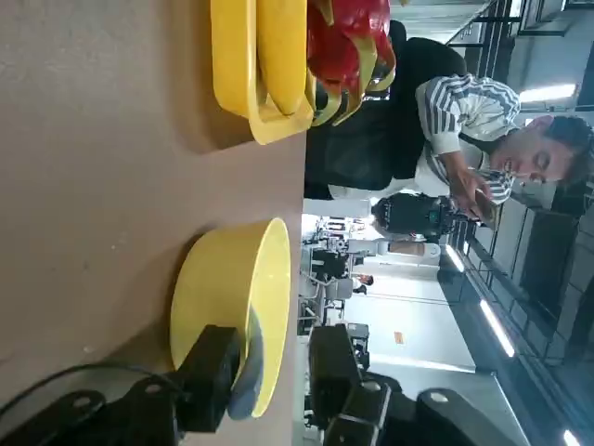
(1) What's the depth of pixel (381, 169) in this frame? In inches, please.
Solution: I'd estimate 47.8 inches.
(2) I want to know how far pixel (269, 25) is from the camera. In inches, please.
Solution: That's 10.1 inches.
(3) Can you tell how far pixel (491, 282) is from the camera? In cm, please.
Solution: Somewhere near 595.4 centimeters.
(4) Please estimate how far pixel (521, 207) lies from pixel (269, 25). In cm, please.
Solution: Around 634.2 centimeters, point to point.
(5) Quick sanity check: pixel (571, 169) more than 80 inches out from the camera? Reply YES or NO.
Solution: NO.
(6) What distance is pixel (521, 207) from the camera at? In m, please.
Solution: Roughly 5.560 meters from the viewpoint.
